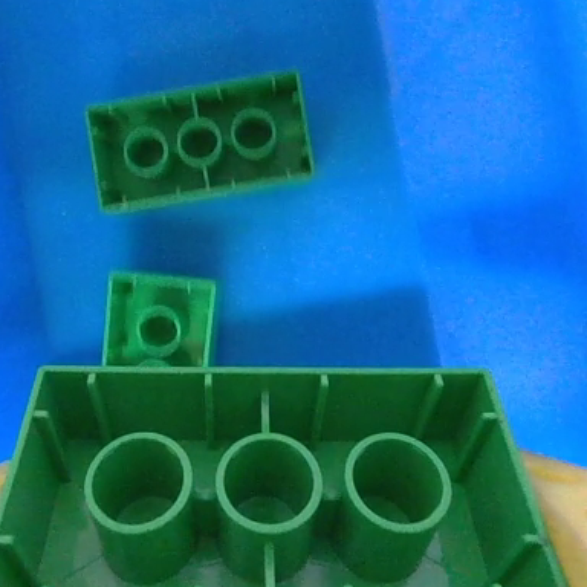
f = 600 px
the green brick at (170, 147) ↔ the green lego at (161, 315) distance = 50 millimeters
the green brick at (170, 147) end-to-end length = 64 millimeters
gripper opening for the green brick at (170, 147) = 31 millimeters
